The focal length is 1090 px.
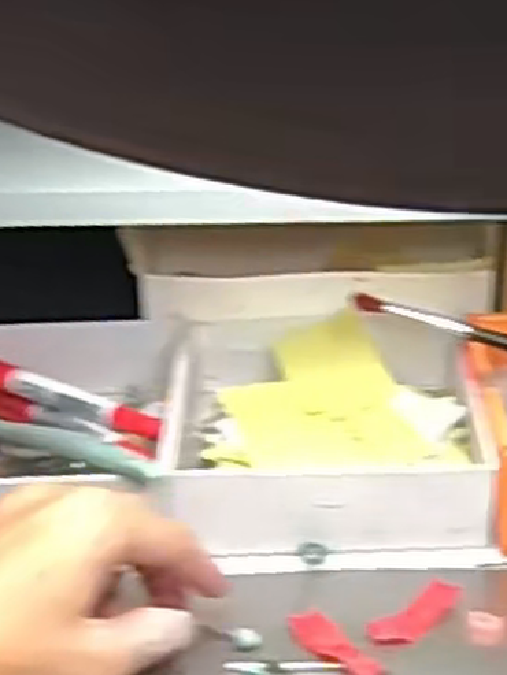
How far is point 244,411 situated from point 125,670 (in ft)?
0.576

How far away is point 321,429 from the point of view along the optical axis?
1.562ft

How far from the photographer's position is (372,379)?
51.1 centimetres

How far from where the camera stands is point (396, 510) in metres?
0.444

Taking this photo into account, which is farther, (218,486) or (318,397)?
(318,397)

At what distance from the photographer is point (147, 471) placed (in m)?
0.419

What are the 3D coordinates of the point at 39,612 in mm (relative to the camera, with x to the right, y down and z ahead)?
(-61, 79, 319)

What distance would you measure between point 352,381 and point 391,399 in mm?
23

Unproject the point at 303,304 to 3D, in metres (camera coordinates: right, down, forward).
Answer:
(0.025, -0.016, 0.537)

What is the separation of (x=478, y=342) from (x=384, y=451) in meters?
0.068

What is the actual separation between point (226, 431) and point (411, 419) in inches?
3.25

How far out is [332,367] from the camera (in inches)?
20.52

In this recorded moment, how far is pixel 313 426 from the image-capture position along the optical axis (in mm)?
478

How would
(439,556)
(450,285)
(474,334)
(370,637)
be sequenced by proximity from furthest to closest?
(450,285) > (474,334) > (439,556) > (370,637)

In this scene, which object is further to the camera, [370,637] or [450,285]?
[450,285]

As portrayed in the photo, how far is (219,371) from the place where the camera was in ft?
1.810

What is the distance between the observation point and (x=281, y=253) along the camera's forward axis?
0.587 m

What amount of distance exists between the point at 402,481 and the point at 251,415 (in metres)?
0.082

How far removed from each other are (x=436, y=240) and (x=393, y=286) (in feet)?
0.268

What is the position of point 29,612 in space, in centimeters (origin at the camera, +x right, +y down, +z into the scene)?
(-6.3, 7.9, 31.7)

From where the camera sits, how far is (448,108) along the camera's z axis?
179mm

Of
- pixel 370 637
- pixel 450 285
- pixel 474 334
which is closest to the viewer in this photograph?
pixel 370 637

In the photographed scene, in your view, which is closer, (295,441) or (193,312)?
(295,441)
